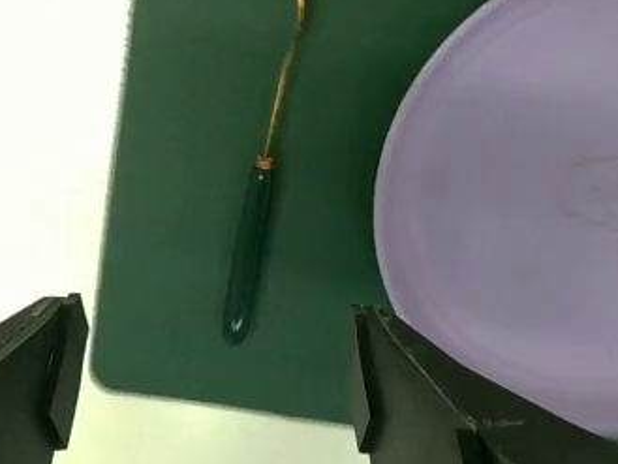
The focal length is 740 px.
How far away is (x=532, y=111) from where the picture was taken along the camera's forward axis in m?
0.31

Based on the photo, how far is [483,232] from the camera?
321 millimetres

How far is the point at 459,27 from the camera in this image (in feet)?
0.94

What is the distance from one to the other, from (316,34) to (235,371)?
0.16 meters

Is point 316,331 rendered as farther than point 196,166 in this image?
Yes

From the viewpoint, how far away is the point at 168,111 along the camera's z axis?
30.9 cm

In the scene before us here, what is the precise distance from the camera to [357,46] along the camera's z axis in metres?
0.30

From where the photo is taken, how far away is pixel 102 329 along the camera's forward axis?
1.105 feet

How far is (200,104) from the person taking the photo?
1.013 feet

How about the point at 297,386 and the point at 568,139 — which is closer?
the point at 568,139

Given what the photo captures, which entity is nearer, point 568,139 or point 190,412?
point 568,139

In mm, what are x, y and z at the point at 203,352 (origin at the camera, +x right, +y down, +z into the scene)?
(-49, 56, 342)

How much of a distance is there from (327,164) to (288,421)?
0.13 m

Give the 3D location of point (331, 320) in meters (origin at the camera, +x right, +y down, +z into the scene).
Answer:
(0.010, 0.040, 0.339)

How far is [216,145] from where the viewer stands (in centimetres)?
31.4

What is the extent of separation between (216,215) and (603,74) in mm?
167

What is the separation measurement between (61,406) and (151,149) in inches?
7.40
